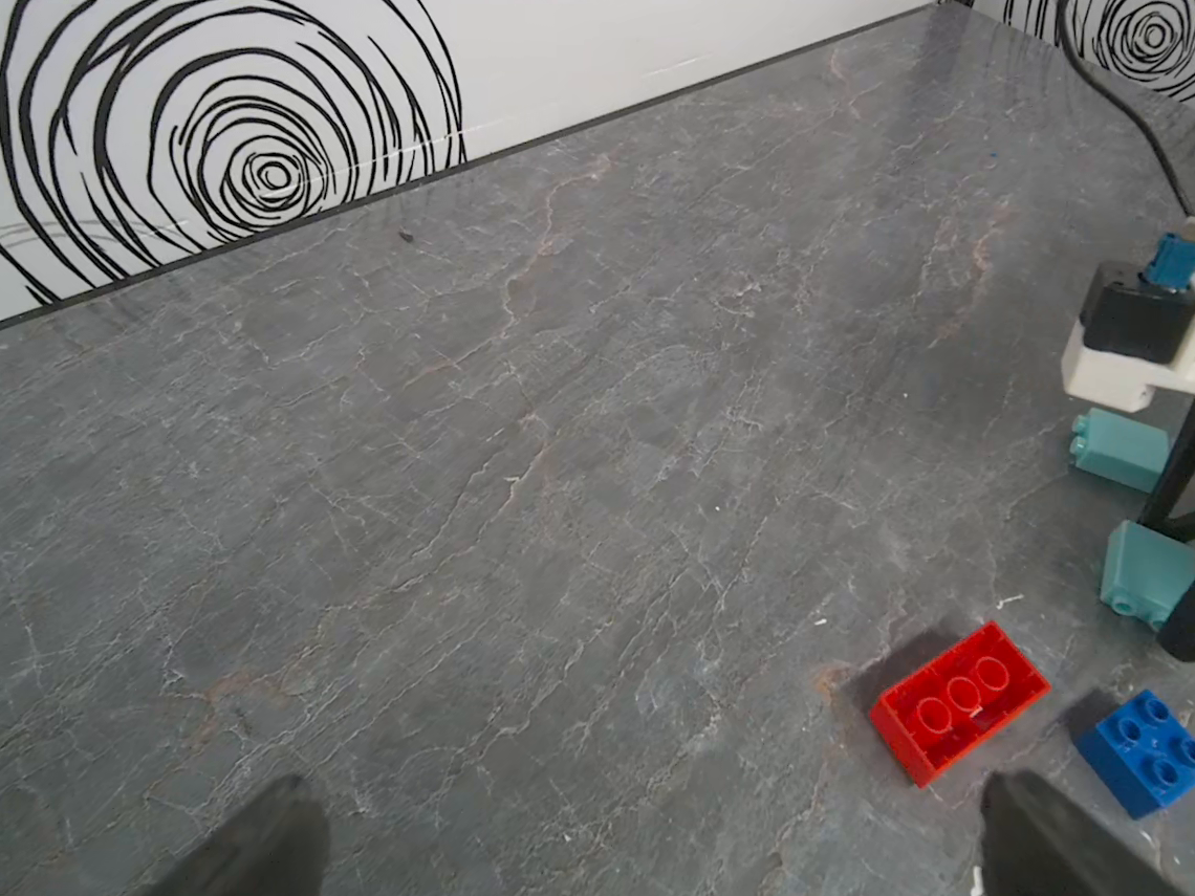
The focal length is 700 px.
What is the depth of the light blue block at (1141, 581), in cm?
33.4
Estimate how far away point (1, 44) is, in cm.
39.1
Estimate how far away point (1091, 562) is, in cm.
34.6
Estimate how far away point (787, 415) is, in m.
0.399
